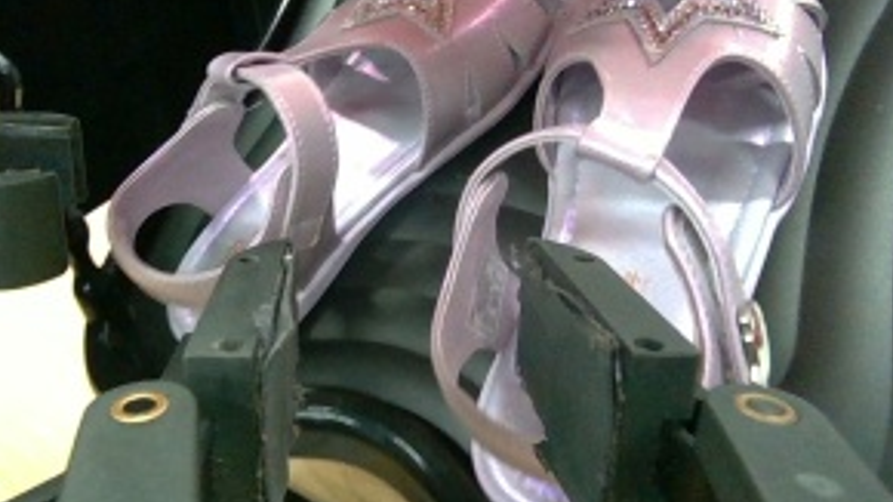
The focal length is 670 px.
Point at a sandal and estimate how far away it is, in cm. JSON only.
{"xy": [420, 63], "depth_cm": 19.8}
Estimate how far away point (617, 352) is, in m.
0.074
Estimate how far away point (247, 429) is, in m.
0.074
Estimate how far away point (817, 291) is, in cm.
16.8
